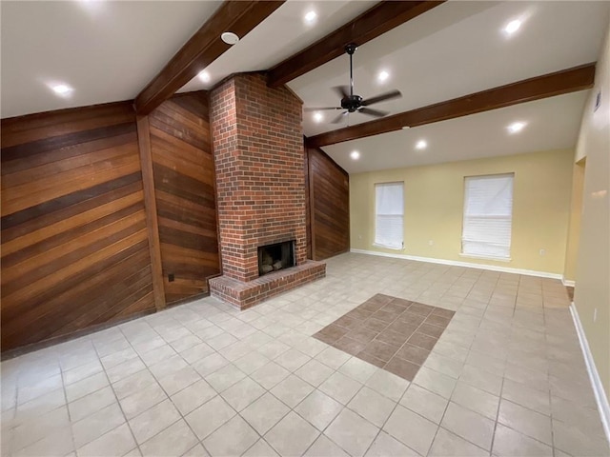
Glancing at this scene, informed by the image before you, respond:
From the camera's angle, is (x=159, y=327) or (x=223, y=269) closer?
(x=159, y=327)

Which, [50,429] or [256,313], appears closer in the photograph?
[50,429]

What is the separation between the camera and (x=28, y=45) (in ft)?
5.31

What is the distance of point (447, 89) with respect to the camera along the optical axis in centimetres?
354

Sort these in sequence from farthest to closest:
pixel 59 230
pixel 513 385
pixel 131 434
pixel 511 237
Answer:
pixel 511 237 → pixel 59 230 → pixel 513 385 → pixel 131 434

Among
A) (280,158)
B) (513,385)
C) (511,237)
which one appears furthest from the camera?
(511,237)

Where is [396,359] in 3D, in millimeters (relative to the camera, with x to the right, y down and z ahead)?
(840, 1210, 2281)

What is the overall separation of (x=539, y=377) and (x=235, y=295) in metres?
3.20

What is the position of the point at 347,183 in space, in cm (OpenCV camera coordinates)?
(121, -130, 708)

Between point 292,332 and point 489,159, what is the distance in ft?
16.6

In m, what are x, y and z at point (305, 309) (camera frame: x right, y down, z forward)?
(0.01, 1.10, 3.34)

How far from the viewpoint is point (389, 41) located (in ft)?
9.28

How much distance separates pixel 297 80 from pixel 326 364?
3.85 meters

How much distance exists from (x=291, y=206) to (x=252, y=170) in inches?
36.6

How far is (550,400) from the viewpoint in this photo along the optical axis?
1785mm

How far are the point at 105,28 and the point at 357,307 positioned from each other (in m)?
3.69

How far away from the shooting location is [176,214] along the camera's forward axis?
352cm

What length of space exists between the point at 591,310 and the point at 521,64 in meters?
2.79

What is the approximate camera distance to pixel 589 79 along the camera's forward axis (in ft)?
9.32

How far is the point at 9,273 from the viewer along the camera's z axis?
7.77 feet

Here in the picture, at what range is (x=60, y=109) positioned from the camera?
2.56 metres

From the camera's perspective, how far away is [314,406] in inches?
69.7
